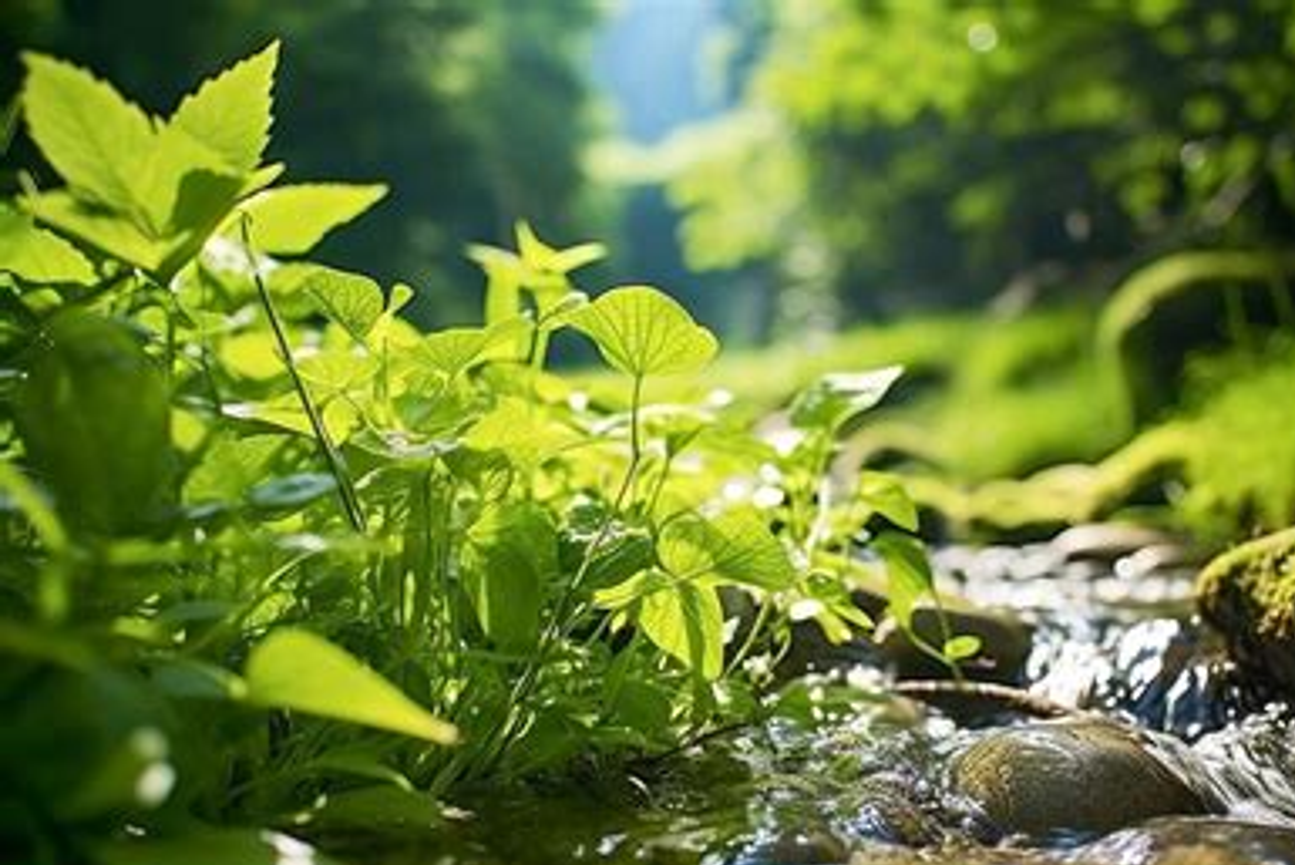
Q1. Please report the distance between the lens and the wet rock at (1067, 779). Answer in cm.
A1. 83.1 cm

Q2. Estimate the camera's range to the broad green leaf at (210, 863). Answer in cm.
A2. 56.6 cm

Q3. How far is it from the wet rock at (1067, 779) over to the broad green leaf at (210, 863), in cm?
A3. 40.2 cm

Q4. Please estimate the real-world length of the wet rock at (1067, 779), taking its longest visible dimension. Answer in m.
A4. 0.116 m

